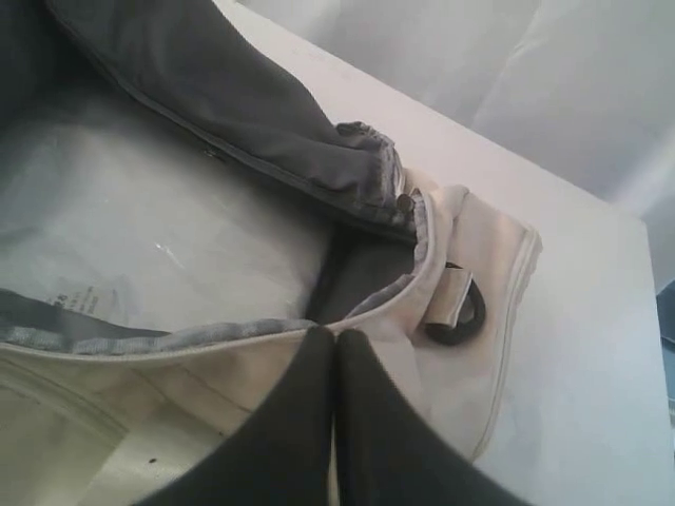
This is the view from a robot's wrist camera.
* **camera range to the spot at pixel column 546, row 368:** 48.6 centimetres.
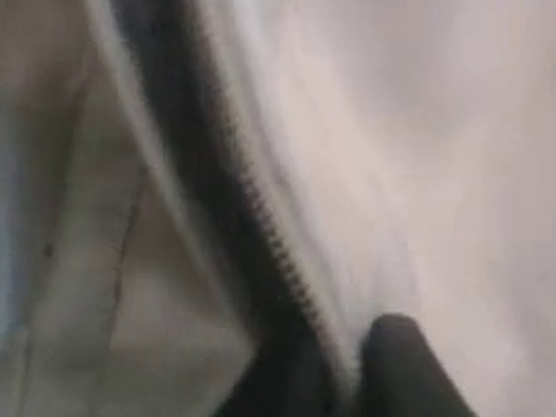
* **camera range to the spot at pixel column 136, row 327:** 16.5 centimetres.
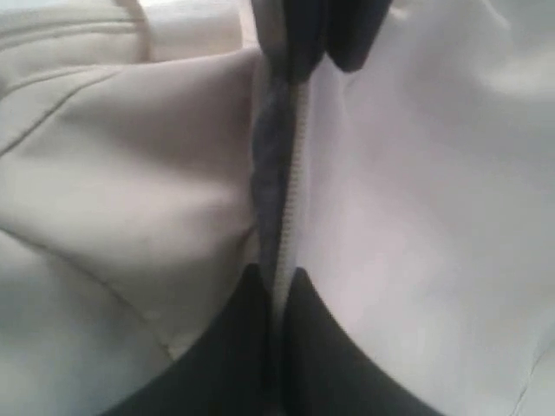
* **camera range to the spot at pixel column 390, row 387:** 6.7 centimetres.
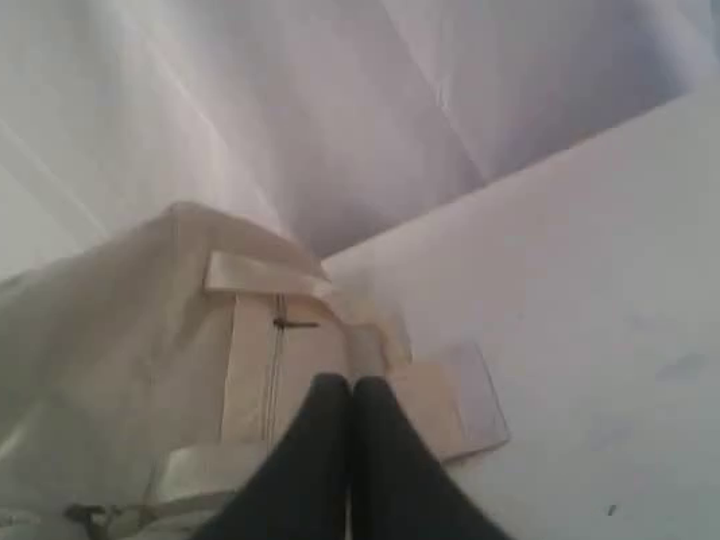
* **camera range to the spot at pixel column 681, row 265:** 48.7 centimetres.
